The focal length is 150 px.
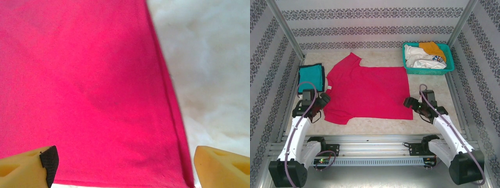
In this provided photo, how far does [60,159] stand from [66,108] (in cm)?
7.9

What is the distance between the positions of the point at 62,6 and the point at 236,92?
10.56 inches

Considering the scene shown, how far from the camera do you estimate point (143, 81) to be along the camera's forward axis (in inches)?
7.06

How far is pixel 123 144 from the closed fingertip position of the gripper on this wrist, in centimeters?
9.5

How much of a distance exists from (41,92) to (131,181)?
0.203 m

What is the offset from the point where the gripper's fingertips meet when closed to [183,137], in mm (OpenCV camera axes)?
(59, 7, 63)

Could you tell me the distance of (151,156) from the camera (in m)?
0.169

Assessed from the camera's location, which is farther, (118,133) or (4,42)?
(4,42)

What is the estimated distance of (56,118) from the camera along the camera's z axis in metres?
0.241

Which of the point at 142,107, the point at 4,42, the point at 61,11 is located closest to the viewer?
the point at 142,107

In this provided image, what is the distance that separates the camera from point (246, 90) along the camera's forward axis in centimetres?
13.7

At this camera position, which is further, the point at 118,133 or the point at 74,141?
the point at 74,141

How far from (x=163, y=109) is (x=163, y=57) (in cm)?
5.7

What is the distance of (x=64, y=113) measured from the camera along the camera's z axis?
233 millimetres

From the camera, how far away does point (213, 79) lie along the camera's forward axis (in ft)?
0.487

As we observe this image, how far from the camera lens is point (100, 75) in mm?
207

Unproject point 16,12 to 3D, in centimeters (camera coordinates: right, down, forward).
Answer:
(-21.5, -16.5, 30.3)

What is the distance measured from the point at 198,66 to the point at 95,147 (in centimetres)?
15.7

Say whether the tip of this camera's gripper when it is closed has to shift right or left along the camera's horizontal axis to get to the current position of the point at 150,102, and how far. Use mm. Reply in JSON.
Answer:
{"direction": "right", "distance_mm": 28}

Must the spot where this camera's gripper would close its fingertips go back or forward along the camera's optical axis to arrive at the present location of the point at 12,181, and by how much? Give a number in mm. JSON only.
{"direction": "back", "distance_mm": 34}

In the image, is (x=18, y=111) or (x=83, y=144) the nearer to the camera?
(x=83, y=144)

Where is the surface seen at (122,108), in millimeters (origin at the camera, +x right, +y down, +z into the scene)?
(-3, 15, 188)

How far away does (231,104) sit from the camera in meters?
0.142

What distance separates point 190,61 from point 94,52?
125mm

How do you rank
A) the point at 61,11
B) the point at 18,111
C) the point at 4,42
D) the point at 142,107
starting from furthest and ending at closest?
1. the point at 4,42
2. the point at 18,111
3. the point at 61,11
4. the point at 142,107

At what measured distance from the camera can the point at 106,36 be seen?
20.6cm

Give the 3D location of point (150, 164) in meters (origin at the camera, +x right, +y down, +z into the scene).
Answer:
(0.028, 0.076, 0.170)
